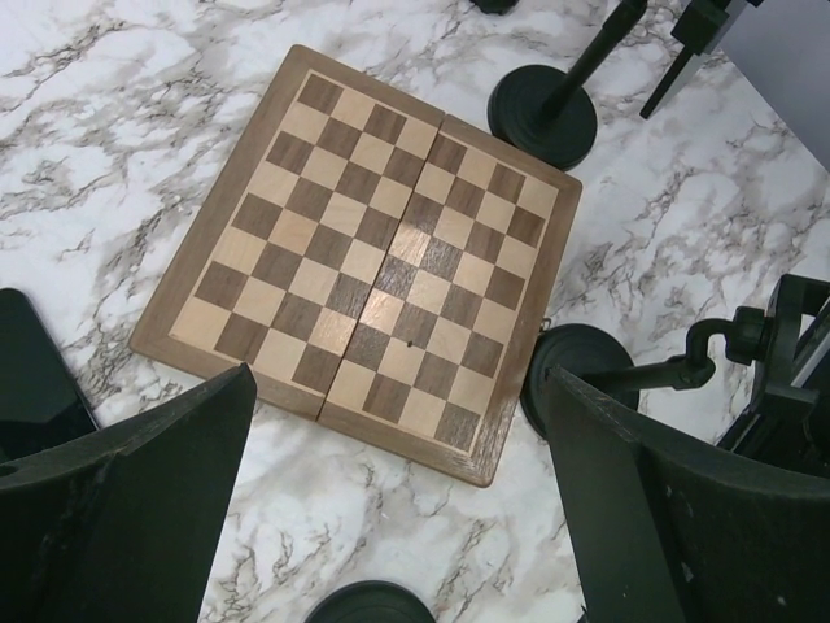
1. Would lifting the phone straight up in the picture leave it on the right side of the image?
No.
2. One statement says the phone is right of the image centre; another says it is left. Which should be accepted, the first or the second?
The second.
